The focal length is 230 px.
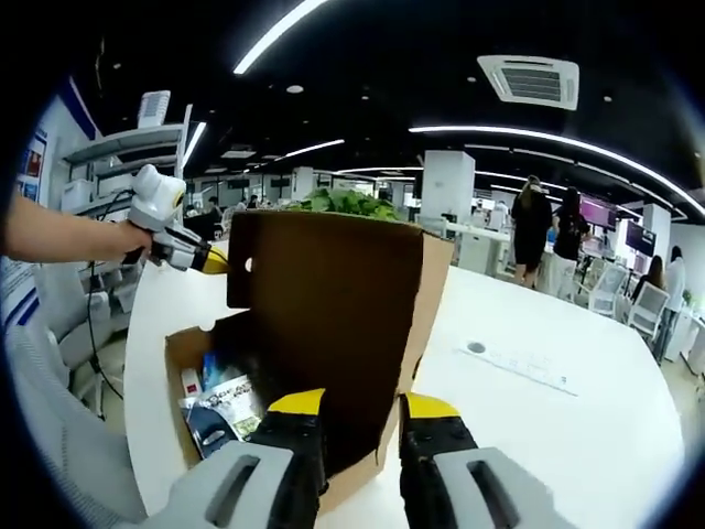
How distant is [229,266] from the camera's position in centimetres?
29.4

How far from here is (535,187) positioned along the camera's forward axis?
1.894 meters

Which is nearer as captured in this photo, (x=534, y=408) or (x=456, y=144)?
(x=534, y=408)

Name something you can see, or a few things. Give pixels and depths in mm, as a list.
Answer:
- box (182, 353): 260 mm
- white power strip (518, 369): 351 mm

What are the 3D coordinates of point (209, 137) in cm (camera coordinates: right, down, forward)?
(-306.4, -294.4, 322.9)

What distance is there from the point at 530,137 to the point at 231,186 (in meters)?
7.098

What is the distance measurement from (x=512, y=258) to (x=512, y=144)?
3.236 meters

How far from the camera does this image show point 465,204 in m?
4.972

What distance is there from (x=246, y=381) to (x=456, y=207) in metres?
5.543

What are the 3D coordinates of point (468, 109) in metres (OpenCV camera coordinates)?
(1.600, -2.622, 2.506)

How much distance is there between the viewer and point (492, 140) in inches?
145.32

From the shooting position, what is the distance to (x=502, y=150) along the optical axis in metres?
3.899

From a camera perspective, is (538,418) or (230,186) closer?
(538,418)

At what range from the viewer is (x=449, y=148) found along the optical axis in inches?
181.74

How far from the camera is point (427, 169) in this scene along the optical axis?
197.88 inches

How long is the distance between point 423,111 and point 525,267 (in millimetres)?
2819

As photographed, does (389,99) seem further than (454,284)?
Yes

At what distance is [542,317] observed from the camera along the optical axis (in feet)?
1.816
